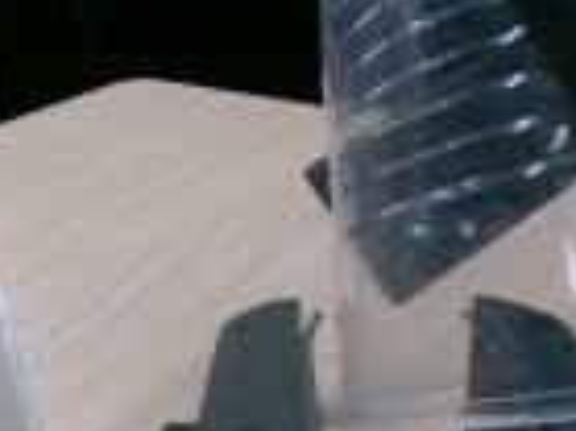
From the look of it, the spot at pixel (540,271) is 3.4 inches from the camera.
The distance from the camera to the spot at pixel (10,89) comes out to 68.4 inches.
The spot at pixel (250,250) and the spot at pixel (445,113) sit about 12.4 inches from each other.
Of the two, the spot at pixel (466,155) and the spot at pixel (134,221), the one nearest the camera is the spot at pixel (466,155).
